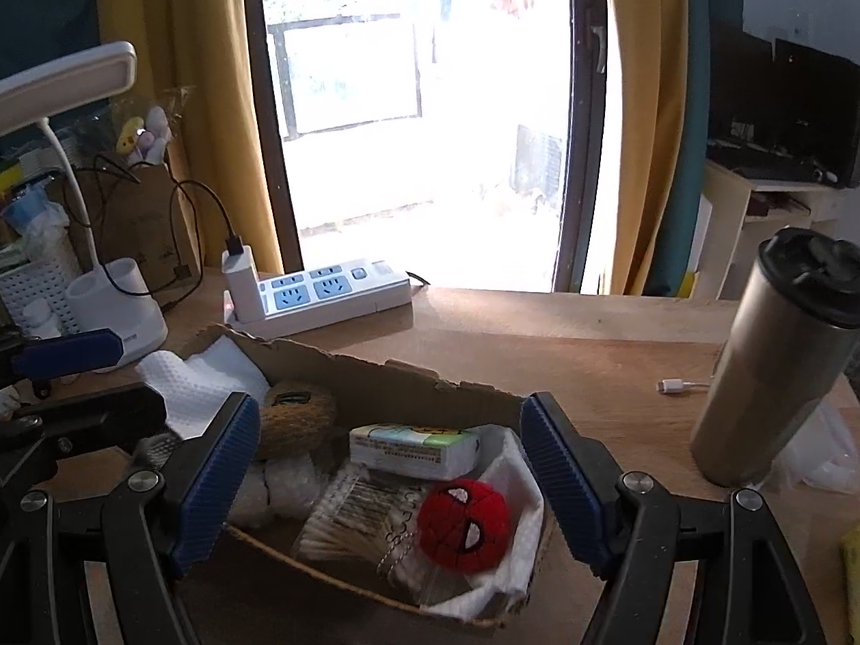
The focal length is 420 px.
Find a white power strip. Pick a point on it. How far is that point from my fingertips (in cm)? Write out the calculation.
Where the fingertips would meet: pixel (393, 399), depth: about 12.9 cm
White power strip: pixel (306, 299), depth: about 39.7 cm
Forward = object depth - fingertip depth = 39.7 - 12.9 = 26.8 cm
Right of the fingertips: about -8.1 cm
Down from the fingertips: about -2.0 cm
Total distance = sqrt(forward^2 + right^2 + down^2) = sqrt(26.8^2 + (-8.1)^2 + (-2.0)^2) = 28.1 cm
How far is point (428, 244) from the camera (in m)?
1.353
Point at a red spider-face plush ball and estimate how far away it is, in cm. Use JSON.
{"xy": [462, 516], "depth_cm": 17.2}
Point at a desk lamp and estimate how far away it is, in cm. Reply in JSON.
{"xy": [109, 296], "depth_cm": 36.8}
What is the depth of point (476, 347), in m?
0.363
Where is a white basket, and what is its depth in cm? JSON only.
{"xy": [48, 275], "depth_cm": 34.4}
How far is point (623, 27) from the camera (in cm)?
58.8
